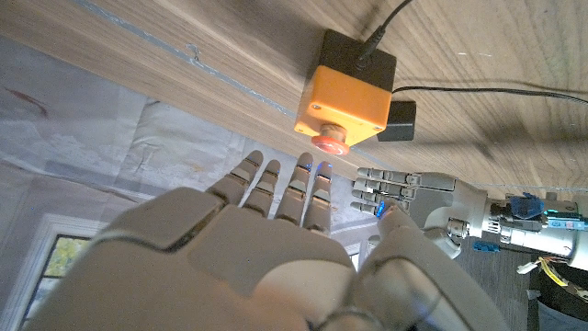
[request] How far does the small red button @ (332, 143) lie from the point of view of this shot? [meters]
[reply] around 0.192m
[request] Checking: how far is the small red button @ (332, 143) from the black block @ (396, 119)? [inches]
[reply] around 4.4in
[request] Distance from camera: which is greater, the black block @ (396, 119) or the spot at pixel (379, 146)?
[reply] the spot at pixel (379, 146)
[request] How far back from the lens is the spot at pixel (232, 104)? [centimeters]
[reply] around 38.9cm
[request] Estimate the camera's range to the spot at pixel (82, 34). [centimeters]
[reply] around 28.3cm
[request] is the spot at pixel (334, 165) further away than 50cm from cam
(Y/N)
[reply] Y
